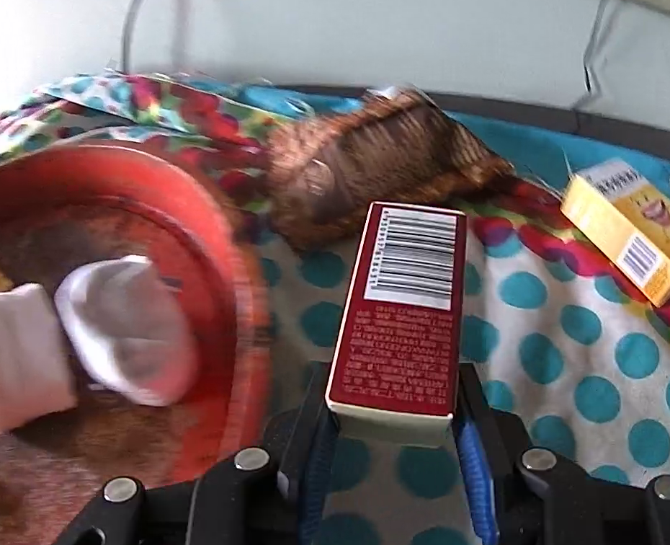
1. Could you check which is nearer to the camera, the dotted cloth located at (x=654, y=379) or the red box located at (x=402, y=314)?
red box
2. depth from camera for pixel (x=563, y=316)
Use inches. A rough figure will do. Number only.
8
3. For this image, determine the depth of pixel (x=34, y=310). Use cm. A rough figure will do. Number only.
17
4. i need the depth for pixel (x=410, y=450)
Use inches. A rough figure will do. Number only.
6
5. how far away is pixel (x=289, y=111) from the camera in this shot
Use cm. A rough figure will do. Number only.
31
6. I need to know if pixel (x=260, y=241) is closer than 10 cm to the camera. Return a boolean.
False
